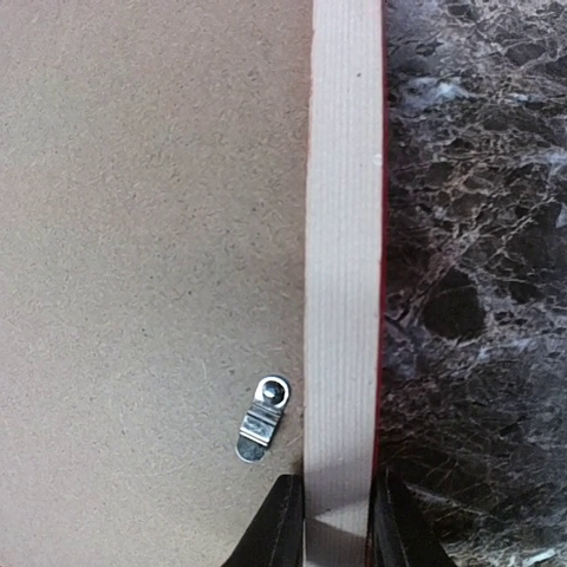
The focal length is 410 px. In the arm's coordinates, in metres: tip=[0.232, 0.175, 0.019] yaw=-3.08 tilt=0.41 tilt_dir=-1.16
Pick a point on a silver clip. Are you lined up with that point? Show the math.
Silver clip: at (261, 419)
Spot straight below the gripper: (338, 489)
Offset right in the picture ≈ -0.022 m
Offset up in the picture ≈ 0.014 m
Picture right, in the arm's axes = (cos(yaw), sin(yaw)) = (cos(-3.08), sin(-3.08)) = (-0.998, -0.062)
Picture up, in the arm's axes = (-sin(yaw), cos(yaw)) = (0.062, -0.998)
Move = offset right * picture right + offset up * picture up = -0.022 * (-0.998, -0.062) + 0.014 * (0.062, -0.998) = (0.023, -0.013) m
Target = tip + move = (0.232, 0.175) + (0.023, -0.013) = (0.255, 0.162) m
Length of the move = sqrt(0.023^2 + (-0.013)^2) = 0.026 m
Lined up (within 0.02 m)? 0.026 >= 0.02, so no
